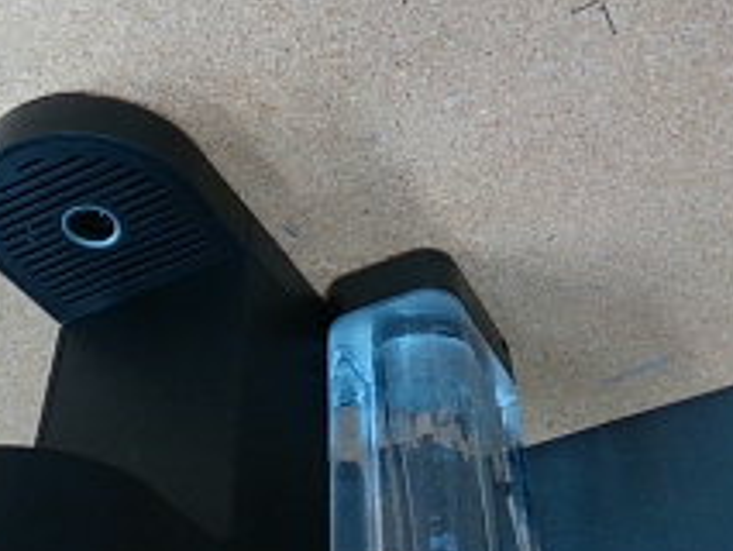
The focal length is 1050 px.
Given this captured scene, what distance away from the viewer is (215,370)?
48.5 cm

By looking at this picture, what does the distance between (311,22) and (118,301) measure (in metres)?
0.184

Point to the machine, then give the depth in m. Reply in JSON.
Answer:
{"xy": [132, 521], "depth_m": 0.365}

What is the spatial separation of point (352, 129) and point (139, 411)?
16.9cm

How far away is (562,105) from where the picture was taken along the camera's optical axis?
50.5cm

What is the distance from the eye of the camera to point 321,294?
1.955ft

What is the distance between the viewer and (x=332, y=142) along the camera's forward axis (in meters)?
0.518

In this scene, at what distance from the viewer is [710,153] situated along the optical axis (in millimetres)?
530

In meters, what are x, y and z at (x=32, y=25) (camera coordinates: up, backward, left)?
(0.110, -0.466, 0.147)

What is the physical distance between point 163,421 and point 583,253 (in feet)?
0.812

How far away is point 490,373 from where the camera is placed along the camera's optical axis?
1.875 feet

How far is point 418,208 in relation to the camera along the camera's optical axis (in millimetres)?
552

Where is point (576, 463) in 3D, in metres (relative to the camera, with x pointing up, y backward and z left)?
(-0.123, -0.688, -0.137)

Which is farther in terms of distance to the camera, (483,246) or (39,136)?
(483,246)

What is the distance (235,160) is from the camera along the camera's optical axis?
52.5 centimetres

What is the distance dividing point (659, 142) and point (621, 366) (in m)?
0.179

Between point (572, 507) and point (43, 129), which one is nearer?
point (43, 129)
